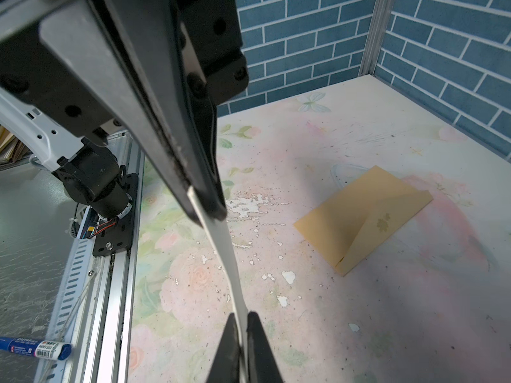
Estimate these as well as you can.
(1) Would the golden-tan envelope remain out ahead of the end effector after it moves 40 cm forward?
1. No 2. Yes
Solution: 1
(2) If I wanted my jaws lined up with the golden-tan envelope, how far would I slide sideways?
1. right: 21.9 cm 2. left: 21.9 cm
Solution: 1
